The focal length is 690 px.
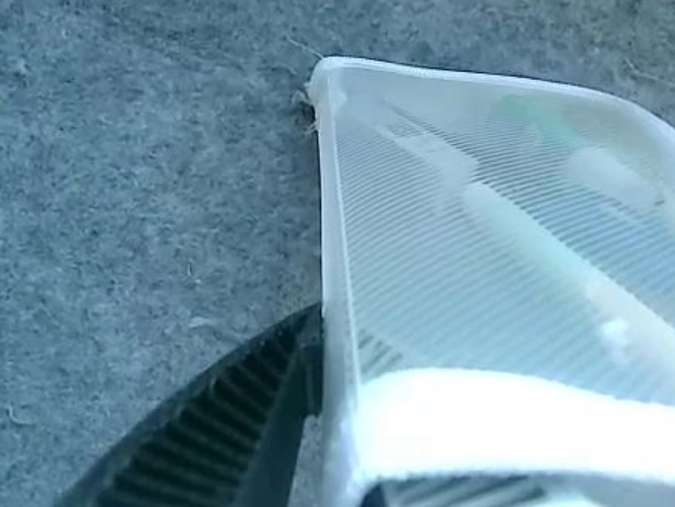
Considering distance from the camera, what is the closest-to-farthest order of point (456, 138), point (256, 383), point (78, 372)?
point (256, 383) → point (456, 138) → point (78, 372)

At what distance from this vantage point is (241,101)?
274mm

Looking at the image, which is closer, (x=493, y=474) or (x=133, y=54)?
(x=493, y=474)

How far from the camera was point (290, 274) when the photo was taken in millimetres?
272

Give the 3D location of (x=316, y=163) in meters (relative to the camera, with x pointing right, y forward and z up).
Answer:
(-0.009, 0.275, 0.036)

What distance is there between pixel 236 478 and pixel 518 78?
0.744ft

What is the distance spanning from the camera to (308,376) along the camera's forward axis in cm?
12.7

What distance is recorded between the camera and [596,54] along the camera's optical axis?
0.28 meters

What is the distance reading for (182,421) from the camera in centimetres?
10.1

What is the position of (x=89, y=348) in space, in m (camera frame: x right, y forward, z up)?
(-0.095, 0.269, -0.036)

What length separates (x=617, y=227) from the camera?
0.757 ft

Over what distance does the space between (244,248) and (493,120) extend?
0.11 metres

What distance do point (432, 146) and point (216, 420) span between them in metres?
0.16

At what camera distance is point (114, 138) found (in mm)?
273

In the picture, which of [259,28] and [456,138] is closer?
[456,138]

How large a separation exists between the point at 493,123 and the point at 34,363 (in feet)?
0.64

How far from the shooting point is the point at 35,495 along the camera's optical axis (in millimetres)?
267
